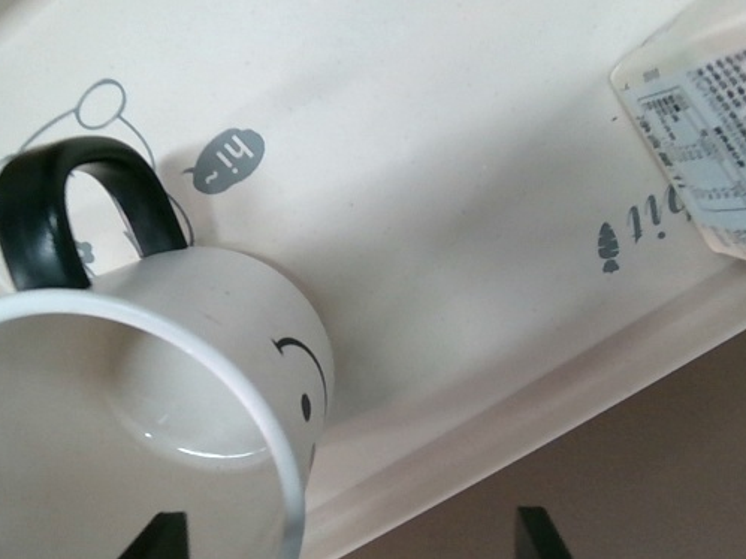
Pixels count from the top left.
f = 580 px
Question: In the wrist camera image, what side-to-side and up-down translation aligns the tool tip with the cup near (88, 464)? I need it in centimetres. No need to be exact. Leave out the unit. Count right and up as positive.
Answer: (-9, +1)

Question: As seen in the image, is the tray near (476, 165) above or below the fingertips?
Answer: above

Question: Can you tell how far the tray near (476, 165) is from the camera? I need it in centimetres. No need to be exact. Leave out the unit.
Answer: 19

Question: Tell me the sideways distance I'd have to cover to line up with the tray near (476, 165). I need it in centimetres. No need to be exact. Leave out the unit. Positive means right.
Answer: +4

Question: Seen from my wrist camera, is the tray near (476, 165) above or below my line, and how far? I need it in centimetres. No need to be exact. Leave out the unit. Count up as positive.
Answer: +11

